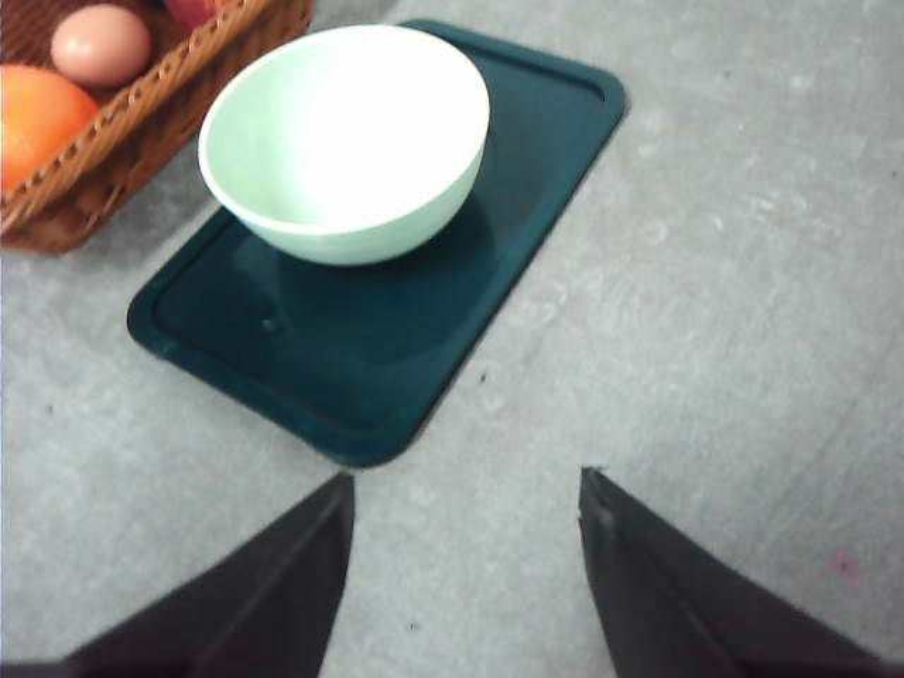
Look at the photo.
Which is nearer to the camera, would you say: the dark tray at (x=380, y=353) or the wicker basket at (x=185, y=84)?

the dark tray

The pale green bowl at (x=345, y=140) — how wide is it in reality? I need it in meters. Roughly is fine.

approximately 0.13 meters

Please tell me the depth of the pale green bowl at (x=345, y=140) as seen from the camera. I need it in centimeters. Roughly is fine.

approximately 35 centimeters

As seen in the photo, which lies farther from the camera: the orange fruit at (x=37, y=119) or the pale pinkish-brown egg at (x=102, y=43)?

the pale pinkish-brown egg

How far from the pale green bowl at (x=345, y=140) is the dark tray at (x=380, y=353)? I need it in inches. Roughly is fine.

approximately 5 inches

